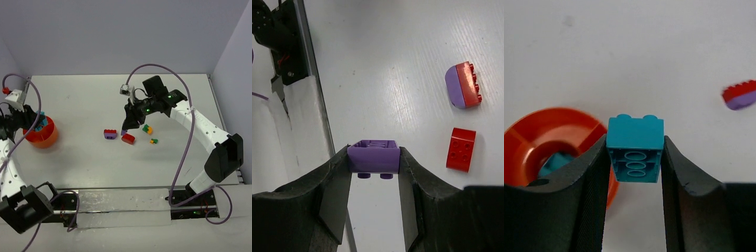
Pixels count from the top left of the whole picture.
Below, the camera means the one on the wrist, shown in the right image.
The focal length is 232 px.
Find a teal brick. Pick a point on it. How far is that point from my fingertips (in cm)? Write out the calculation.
Where the fingertips would meet: pixel (636, 139), depth ≈ 14.9 cm
Teal brick: pixel (635, 148), depth ≈ 12.2 cm
Ahead = object depth − fingertip depth = 12.2 − 14.9 = -2.7 cm
Right of the fingertips ≈ 0.1 cm
Down from the fingertips ≈ 0.2 cm
Straight-line distance = √(ahead² + right² + down²) = √((-2.7)² + 0.1² + 0.2²) = 2.7 cm
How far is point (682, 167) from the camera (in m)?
0.093
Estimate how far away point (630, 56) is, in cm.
43.6
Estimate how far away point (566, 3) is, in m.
0.450
